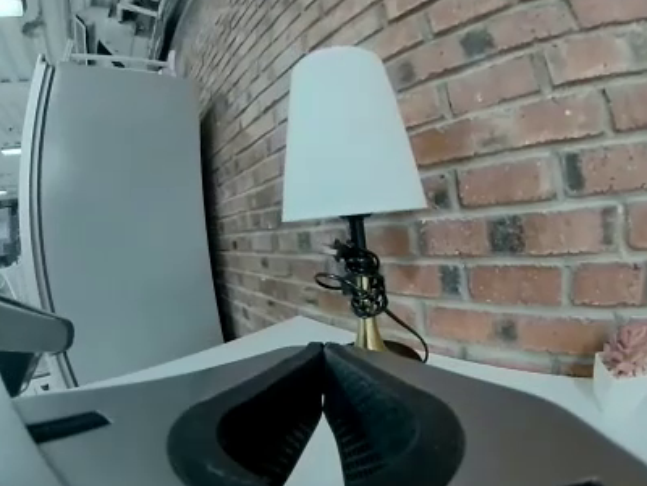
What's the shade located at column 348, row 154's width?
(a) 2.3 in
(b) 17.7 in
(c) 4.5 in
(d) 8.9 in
c
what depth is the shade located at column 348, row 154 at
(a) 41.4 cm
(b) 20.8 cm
b
